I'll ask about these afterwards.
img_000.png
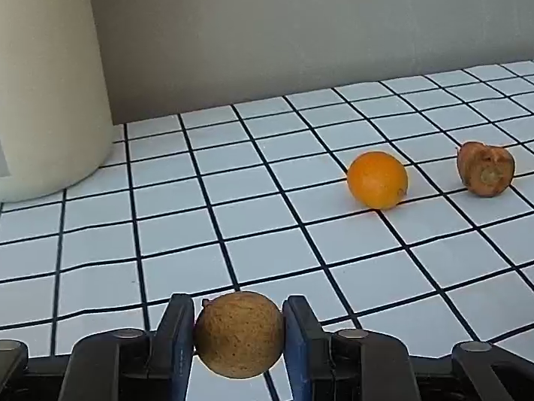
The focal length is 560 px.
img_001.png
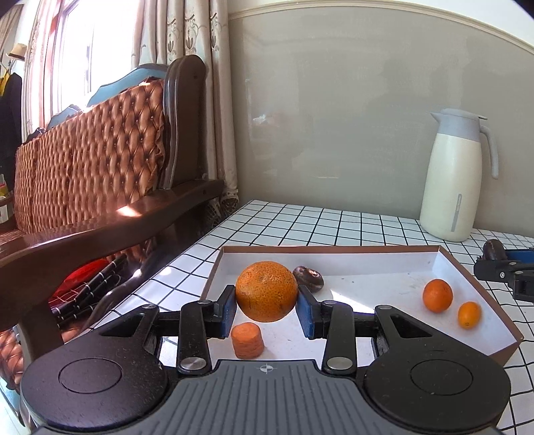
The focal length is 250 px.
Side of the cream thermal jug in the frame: right.
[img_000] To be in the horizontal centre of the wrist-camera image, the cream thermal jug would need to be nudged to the right.
